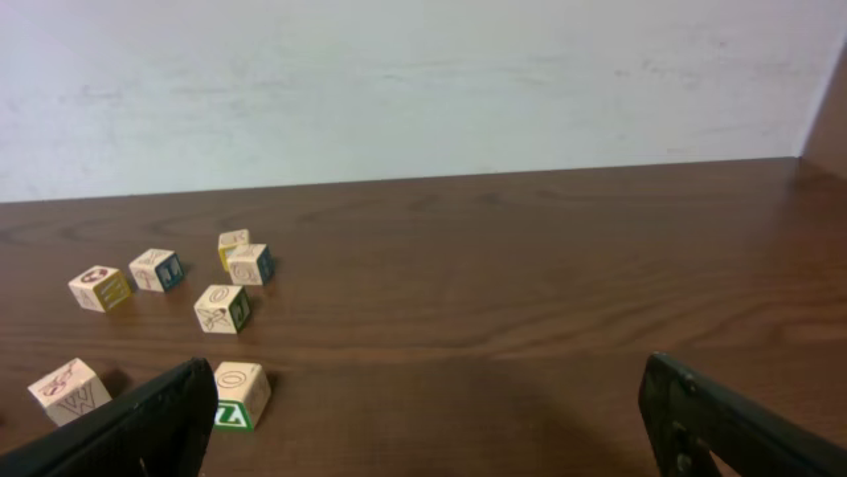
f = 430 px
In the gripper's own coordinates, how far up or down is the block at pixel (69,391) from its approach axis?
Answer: Down: 13.6 cm.
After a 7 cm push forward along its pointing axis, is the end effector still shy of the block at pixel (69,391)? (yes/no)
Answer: Yes.
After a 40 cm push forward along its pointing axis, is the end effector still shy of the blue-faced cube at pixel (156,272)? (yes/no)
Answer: No.
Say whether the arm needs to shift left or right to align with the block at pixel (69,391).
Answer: Left.
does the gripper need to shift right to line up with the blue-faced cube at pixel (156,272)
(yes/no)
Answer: No.
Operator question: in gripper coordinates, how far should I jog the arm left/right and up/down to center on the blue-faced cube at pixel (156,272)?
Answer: Left: 24.6 cm, down: 12.4 cm.
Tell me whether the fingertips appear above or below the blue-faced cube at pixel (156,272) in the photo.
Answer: Below.
